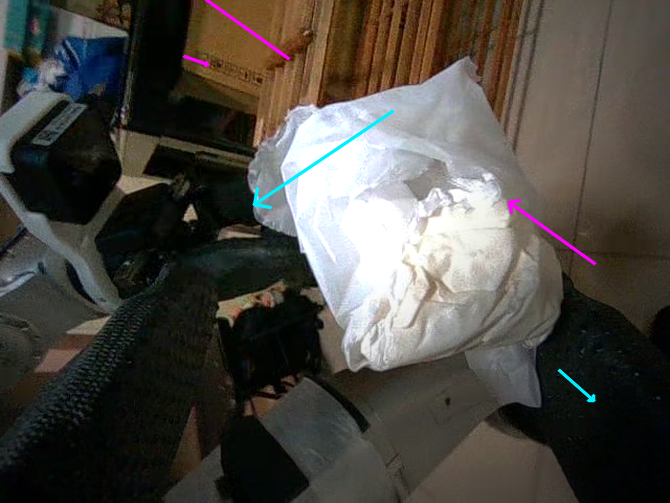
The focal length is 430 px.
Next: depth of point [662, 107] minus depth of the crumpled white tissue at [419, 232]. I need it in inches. 21.2
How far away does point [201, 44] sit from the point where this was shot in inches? 32.1
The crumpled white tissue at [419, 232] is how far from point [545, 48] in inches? 34.5
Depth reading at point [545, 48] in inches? 30.6
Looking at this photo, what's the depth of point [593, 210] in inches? 27.0
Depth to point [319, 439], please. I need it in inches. 10.5
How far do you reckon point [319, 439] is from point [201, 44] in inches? 31.1
